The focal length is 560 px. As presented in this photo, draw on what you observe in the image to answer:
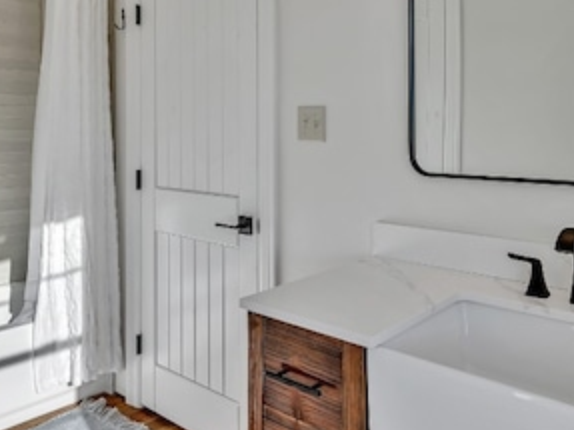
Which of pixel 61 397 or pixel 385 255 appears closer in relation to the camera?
pixel 385 255

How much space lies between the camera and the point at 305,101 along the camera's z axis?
1920 mm

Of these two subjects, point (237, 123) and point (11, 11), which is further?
point (11, 11)

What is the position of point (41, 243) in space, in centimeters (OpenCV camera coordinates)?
(-107, 10, 260)

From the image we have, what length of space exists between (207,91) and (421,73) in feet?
3.24

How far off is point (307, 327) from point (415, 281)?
378 mm

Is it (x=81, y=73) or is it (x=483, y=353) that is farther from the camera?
(x=81, y=73)

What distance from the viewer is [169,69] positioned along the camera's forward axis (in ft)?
7.97

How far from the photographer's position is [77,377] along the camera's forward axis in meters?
2.75

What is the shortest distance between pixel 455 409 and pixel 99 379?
2.28 m

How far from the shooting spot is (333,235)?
191 cm

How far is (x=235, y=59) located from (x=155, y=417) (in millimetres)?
1659

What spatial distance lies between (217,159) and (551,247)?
52.0 inches

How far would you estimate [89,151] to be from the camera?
103 inches

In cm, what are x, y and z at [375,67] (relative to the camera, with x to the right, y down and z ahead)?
(28, -47, 170)

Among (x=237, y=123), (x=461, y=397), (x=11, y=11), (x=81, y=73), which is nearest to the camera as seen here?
(x=461, y=397)

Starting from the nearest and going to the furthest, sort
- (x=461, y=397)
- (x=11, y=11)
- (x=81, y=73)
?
(x=461, y=397) < (x=81, y=73) < (x=11, y=11)

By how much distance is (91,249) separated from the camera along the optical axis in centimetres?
268

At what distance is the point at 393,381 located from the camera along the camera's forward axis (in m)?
1.16

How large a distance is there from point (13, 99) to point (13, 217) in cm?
67

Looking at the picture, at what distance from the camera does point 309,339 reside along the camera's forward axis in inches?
52.3

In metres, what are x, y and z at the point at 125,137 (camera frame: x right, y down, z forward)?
(-0.77, -0.39, 2.73)

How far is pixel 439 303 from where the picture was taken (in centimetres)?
134
